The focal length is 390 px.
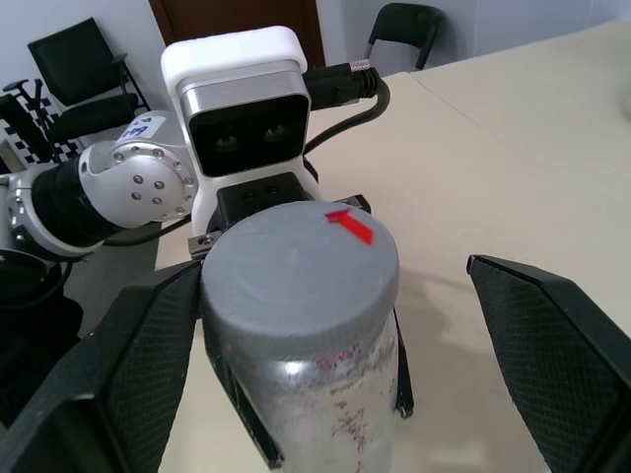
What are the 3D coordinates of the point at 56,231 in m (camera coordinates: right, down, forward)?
(-0.157, -0.001, 0.241)

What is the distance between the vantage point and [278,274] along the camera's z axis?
0.090 meters

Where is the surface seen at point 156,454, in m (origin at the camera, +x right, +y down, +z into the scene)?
(-0.028, 0.041, 0.070)

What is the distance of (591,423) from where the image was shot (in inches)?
2.38

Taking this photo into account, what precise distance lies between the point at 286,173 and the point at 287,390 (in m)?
0.098

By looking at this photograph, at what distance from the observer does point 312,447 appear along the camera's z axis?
0.096 m

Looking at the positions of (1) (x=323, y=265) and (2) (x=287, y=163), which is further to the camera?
(2) (x=287, y=163)

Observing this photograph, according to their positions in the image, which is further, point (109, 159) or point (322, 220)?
point (109, 159)

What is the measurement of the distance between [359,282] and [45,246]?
236 millimetres

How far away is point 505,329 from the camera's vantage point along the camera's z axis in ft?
0.283

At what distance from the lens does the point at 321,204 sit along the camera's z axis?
0.359 ft

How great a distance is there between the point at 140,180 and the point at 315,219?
154mm

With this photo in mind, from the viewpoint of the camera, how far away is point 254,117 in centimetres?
12.5

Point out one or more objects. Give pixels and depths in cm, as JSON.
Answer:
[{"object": "lid", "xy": [296, 267], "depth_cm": 9.1}]

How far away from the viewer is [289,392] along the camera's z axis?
0.085 metres

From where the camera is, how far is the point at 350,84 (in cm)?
16.2

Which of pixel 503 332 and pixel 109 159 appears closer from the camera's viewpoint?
pixel 503 332

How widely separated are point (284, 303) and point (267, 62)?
3.29 inches
